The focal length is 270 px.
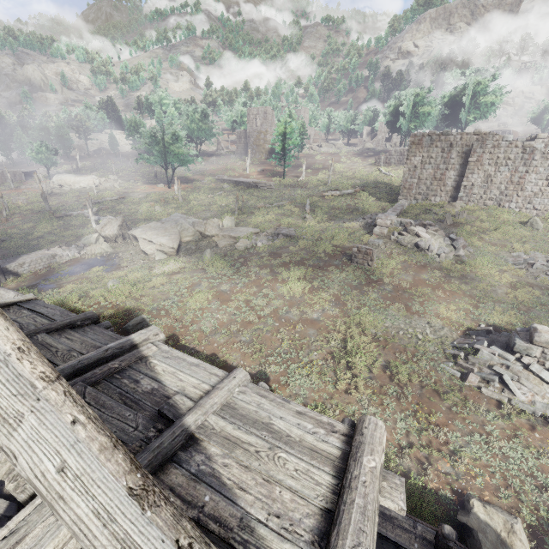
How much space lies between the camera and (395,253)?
682 inches

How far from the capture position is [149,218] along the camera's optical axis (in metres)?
31.9

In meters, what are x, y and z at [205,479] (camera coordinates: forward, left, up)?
(2.98, 0.75, -2.23)

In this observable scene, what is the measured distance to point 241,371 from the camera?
4.77m

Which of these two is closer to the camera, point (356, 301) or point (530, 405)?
point (530, 405)

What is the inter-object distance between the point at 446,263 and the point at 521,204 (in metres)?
13.9

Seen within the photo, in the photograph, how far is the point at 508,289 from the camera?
1452 centimetres

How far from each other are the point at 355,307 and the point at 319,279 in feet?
9.14

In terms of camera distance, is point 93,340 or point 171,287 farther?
point 171,287

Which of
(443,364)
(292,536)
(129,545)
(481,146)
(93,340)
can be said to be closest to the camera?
(129,545)

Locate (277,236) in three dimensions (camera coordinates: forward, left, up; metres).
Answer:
(21.62, -0.24, 3.01)

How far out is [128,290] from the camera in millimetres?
13797

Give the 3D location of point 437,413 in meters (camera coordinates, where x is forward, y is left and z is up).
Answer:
(8.80, -5.24, -4.44)

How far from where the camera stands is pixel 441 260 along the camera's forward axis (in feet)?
55.1

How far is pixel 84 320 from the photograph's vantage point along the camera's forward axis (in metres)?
6.14

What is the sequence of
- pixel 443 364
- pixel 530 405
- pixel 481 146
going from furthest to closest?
pixel 481 146 > pixel 443 364 > pixel 530 405

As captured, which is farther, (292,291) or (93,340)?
(292,291)

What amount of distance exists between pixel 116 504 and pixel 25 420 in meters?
0.72

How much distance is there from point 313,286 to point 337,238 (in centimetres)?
555

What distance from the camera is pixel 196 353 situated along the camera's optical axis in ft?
36.2

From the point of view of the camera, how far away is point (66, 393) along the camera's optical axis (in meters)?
1.82

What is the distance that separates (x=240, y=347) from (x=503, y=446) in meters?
8.82

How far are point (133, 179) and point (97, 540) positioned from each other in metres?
65.3
